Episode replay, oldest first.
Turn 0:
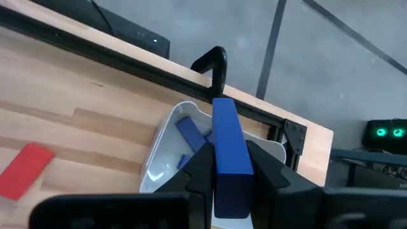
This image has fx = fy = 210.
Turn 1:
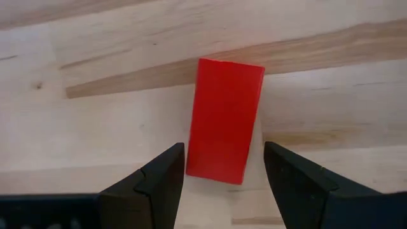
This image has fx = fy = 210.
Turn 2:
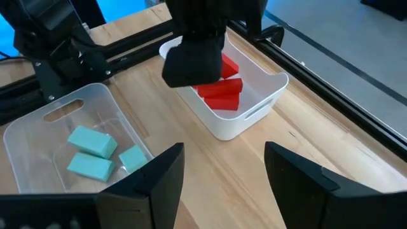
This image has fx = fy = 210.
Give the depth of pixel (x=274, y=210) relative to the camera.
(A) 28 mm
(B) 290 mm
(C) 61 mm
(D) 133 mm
B

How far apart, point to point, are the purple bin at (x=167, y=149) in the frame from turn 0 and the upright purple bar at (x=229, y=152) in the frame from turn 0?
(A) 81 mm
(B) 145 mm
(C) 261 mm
C

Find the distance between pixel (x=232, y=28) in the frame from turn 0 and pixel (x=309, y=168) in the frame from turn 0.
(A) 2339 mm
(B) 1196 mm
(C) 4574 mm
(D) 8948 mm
B

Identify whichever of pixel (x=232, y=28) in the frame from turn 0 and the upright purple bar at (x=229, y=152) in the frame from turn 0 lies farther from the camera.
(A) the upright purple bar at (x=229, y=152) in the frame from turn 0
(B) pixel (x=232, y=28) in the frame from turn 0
B

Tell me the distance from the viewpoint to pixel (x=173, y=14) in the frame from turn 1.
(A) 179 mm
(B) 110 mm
B

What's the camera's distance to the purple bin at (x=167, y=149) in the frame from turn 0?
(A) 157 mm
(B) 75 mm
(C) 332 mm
C

